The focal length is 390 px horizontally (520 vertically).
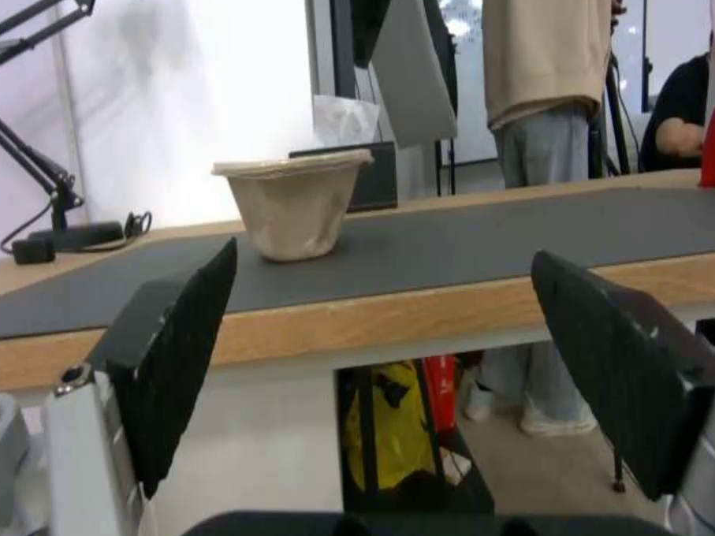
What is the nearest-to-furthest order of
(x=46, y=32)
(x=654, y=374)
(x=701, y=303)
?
(x=654, y=374), (x=701, y=303), (x=46, y=32)

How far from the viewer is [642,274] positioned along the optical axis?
9.55 inches

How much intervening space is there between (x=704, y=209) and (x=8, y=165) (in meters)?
1.197

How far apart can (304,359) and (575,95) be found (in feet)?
3.918

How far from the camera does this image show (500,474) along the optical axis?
1338mm

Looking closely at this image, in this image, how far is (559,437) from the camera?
1.477m

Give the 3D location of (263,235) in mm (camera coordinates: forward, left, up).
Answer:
(332, 81, 21)

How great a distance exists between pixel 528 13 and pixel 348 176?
1.105 metres

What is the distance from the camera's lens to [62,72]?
2.684 ft

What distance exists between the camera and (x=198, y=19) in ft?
2.757

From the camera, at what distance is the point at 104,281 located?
1.161 feet

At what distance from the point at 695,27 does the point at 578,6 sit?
8.928 ft

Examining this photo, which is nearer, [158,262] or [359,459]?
[158,262]

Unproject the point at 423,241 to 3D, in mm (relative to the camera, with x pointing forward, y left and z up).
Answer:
(374, -64, 19)

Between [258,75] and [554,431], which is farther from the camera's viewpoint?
[554,431]

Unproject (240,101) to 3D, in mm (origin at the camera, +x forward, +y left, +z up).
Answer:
(866, 268, 285)

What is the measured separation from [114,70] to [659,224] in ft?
3.296

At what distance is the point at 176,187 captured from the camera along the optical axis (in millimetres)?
885

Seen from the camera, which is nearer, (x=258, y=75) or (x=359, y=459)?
(x=258, y=75)

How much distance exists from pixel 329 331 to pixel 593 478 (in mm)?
1424

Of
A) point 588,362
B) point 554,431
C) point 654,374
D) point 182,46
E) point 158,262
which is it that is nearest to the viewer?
point 654,374

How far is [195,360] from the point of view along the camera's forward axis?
103 mm

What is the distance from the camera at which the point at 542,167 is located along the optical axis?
124.8cm
